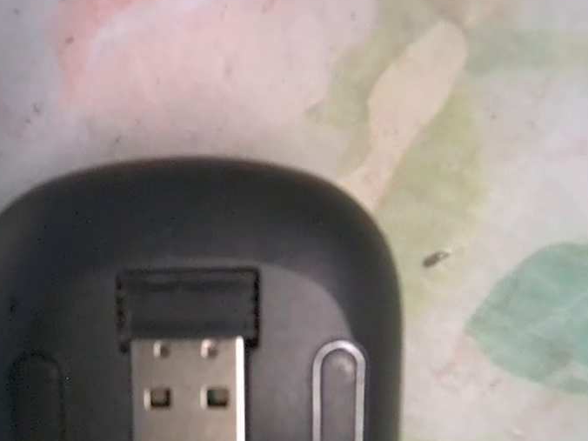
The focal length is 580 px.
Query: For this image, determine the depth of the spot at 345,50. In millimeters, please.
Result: 90 millimeters or so.
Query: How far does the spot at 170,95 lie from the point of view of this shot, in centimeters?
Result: The depth is 8.6 centimeters.
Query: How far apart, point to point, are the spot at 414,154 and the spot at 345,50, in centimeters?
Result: Looks like 1.7 centimeters.
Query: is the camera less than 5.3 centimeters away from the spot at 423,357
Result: no
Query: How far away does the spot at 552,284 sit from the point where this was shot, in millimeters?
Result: 95 millimeters.
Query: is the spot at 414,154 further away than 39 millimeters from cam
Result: yes
